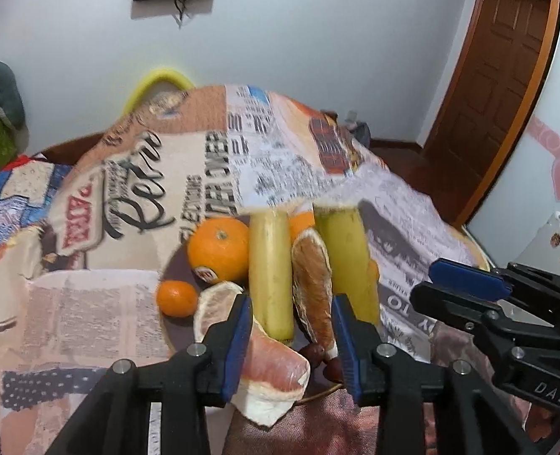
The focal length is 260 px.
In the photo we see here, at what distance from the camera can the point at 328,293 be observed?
6.94 inches

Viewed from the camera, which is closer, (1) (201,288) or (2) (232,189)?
(1) (201,288)

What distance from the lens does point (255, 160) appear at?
44.8 centimetres

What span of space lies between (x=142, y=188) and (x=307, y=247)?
0.29 meters

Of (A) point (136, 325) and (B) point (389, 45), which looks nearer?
(A) point (136, 325)

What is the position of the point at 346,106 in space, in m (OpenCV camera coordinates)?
(0.458, -0.860, 1.645)

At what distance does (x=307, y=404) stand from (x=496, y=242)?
139.1cm

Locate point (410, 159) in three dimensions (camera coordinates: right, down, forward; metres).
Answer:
(1.114, -0.595, 1.960)

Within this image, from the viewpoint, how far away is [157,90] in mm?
1114

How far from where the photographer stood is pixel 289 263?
19.4 cm

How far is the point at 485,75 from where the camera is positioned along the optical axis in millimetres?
1226

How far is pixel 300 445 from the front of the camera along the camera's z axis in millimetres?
132

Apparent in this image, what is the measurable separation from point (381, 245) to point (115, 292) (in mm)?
290

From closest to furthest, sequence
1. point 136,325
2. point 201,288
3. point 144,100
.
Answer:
1. point 136,325
2. point 201,288
3. point 144,100

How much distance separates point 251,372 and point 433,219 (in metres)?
0.37

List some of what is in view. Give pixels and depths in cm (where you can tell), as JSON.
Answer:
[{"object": "brown door", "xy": [499, 87]}, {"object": "dark round plate", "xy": [166, 330], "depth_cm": 17.2}, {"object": "newspaper-print cloth", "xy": [126, 301], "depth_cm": 19.1}]

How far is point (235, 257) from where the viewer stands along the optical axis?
205 mm

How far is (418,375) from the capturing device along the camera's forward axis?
58 mm
